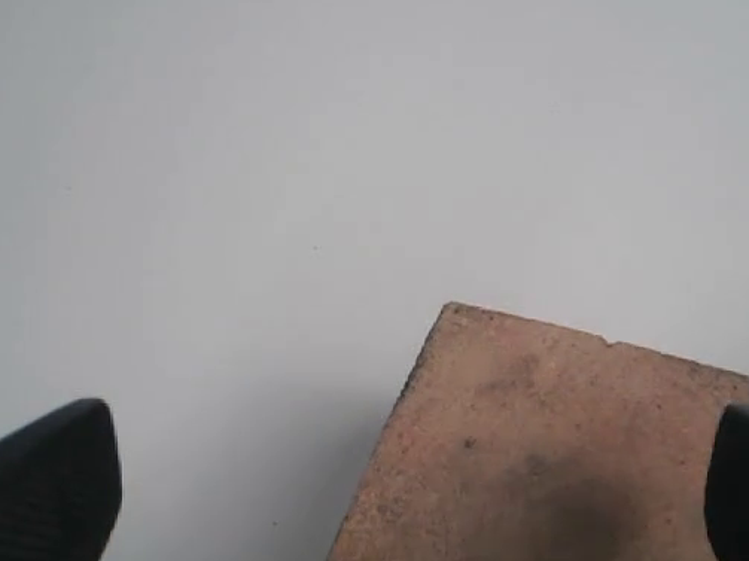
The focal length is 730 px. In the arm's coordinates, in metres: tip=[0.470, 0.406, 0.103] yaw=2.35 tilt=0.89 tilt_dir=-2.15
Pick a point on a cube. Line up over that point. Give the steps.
Cube: pixel (538, 511)
Going straight down, the gripper lands at: (442, 525)
Gap right in the image ≈ 0.019 m
Gap up in the image ≈ 0.002 m
Image right, in the arm's axes = (cos(yaw), sin(yaw)) = (cos(2.35), sin(2.35)) = (-0.703, 0.711)
Image up, in the arm's axes = (-sin(yaw), cos(yaw)) = (-0.711, -0.703)
Move = gap right × image right + gap up × image up = 0.019 × (-0.703, 0.711) + 0.002 × (-0.711, -0.703) = (-0.015, 0.012) m
Target = tip + move = (0.470, 0.406) + (-0.015, 0.012) = (0.455, 0.418) m
Distance to move = √((-0.015)² + 0.012²) = 0.019 m
Already lined up (within 0.02 m)? 0.019 < 0.02, so yes
